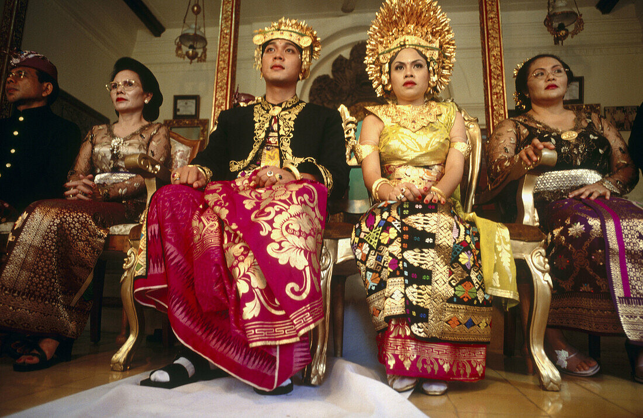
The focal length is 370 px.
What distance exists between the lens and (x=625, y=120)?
3779 mm

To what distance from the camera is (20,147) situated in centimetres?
227

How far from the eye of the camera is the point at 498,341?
204cm

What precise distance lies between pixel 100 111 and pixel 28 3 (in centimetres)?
114

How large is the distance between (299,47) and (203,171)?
2.85 feet

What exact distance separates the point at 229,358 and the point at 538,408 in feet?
3.08

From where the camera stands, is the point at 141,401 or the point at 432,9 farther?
the point at 432,9

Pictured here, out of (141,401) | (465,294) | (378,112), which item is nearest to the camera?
(141,401)

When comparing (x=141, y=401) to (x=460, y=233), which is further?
(x=460, y=233)

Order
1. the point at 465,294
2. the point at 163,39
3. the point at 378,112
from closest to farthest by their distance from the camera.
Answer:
the point at 465,294, the point at 378,112, the point at 163,39

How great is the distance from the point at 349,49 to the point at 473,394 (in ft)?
13.7

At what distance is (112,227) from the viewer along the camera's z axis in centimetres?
182

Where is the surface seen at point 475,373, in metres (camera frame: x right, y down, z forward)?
(0.52, 0.55, 1.25)

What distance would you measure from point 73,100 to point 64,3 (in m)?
1.07

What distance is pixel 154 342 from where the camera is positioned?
88.7 inches

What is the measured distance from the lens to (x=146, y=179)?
165cm

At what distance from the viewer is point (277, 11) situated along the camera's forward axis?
4.18 metres

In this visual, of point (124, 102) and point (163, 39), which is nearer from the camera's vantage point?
point (124, 102)

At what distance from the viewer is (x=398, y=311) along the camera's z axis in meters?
1.23

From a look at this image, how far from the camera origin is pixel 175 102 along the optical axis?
4.34 metres

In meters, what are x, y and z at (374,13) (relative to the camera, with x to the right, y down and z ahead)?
(0.61, -2.27, 4.33)

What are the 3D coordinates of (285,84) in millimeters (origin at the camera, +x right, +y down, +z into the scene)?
(-189, -654, 1963)

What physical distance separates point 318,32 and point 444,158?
3.29 metres
